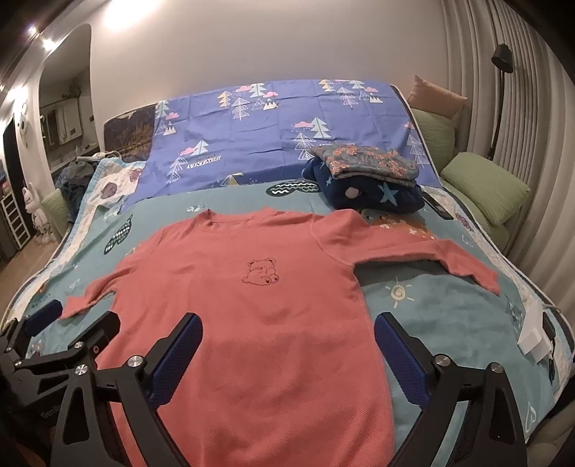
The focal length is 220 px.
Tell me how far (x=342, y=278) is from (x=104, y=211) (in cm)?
105.3

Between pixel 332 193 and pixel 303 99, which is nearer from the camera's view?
pixel 332 193

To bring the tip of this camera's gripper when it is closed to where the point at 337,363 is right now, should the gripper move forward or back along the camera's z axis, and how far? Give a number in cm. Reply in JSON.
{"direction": "forward", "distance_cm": 6.6}

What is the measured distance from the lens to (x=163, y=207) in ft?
1.841

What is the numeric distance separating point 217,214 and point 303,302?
0.926ft

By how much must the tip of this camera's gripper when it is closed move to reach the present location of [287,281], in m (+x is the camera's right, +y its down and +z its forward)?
(-0.003, 0.001, 0.156)

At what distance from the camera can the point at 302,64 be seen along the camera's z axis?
97.2 cm

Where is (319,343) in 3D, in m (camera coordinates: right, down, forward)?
(0.031, 0.093, 0.212)

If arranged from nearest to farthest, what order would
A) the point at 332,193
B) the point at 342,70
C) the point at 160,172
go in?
the point at 332,193, the point at 160,172, the point at 342,70

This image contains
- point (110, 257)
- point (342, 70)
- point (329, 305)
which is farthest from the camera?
point (342, 70)

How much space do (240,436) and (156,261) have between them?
304 mm

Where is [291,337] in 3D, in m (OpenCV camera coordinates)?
(0.003, 0.088, 0.218)

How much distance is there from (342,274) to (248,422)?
20.6 cm

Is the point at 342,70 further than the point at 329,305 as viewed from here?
Yes

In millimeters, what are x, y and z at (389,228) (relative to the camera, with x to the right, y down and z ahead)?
(188, -45, 384)

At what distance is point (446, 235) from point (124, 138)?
1.616 metres

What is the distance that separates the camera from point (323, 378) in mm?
184

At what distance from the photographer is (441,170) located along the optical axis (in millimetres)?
1025

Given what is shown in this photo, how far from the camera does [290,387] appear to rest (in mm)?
178

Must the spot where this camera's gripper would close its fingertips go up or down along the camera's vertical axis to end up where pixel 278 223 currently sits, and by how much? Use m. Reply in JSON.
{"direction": "up", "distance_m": 0.090}

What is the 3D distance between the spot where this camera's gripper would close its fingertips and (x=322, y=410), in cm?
11.2

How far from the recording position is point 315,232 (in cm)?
36.4

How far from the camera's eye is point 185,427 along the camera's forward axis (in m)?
0.140

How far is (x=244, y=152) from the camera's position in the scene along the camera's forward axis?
0.858 m

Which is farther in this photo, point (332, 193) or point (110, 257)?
point (110, 257)

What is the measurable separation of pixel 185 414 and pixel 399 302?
27.4 centimetres

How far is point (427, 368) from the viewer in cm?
6.1
